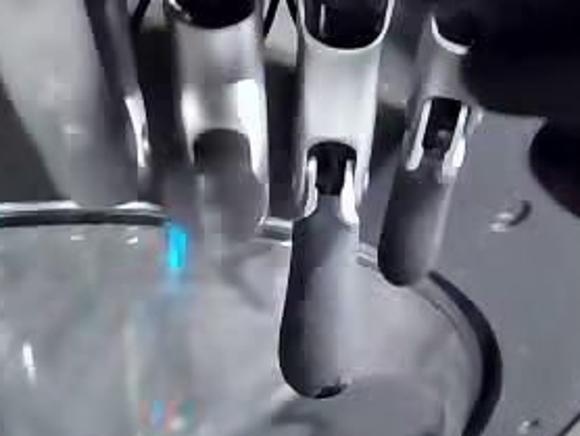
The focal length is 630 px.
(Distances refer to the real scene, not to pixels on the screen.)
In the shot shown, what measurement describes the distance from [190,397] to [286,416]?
1.16 inches

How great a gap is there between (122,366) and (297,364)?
41mm

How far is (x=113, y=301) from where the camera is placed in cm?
14.0

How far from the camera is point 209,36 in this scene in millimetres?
101

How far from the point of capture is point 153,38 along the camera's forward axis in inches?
4.23

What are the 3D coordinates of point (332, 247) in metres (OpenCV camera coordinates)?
(0.009, 0.006, 0.129)

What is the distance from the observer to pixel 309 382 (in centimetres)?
14.8

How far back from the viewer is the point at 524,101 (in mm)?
70

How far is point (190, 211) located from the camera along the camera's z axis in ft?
0.47

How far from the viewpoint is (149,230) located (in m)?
0.17

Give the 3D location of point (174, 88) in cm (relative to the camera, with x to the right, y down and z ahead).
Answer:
(-2.0, -2.2, 11.3)

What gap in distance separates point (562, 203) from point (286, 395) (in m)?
0.11

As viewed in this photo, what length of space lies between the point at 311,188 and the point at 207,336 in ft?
0.16

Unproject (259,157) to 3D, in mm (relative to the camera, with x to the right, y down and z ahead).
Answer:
(-6, -11, 121)

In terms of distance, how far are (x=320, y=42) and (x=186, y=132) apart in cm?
2.9

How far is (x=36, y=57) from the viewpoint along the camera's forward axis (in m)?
0.09

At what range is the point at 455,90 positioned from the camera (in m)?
0.12
